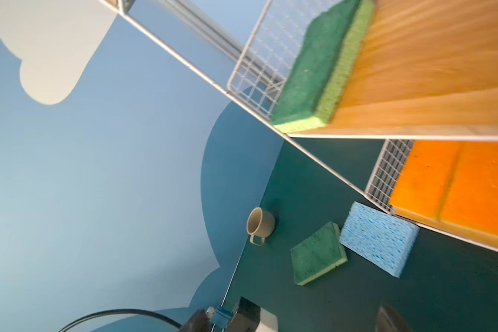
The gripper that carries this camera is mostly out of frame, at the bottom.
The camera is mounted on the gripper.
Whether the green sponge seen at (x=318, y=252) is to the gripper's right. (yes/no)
Yes.
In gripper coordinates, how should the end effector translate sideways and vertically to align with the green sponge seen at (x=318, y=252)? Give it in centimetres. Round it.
6 cm to the right, 23 cm down.
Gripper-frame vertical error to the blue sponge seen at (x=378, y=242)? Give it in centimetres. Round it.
16 cm down.
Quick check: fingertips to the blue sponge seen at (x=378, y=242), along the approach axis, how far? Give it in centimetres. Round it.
Approximately 25 cm.
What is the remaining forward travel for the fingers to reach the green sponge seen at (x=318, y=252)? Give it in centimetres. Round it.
Approximately 31 cm.
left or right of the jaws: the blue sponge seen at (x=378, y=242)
Right.
